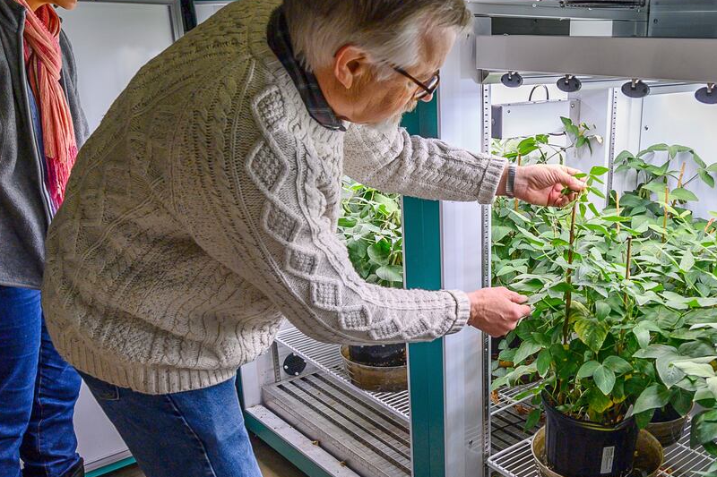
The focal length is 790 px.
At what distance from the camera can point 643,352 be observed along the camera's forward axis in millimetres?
1465

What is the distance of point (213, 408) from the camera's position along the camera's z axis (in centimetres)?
135

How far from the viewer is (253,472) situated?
1425mm

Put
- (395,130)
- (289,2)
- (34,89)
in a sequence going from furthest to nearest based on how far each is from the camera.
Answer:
(34,89) → (395,130) → (289,2)

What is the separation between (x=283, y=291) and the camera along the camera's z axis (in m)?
1.11

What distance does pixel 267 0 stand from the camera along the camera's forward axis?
1254 millimetres

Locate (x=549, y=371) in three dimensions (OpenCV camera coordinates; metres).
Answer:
(0.43, 0.30, 1.73)

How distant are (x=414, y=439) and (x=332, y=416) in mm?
671

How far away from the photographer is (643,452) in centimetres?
181

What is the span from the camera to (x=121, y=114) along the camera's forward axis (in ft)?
4.09

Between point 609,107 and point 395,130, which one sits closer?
point 395,130

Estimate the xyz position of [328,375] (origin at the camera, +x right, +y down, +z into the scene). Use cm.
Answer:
(-10, 48, 273)

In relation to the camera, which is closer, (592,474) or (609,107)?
(592,474)

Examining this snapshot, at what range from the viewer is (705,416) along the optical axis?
1.33 m

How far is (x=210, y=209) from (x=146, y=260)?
0.65 ft

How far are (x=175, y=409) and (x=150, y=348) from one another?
4.8 inches

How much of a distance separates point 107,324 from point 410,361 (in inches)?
31.4

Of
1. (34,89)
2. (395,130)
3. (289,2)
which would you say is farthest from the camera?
(34,89)

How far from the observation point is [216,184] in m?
1.06

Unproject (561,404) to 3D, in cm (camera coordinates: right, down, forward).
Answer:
(46, 38, 175)

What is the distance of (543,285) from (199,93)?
0.95m

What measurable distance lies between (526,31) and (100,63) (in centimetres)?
123

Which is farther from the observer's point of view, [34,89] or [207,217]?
[34,89]
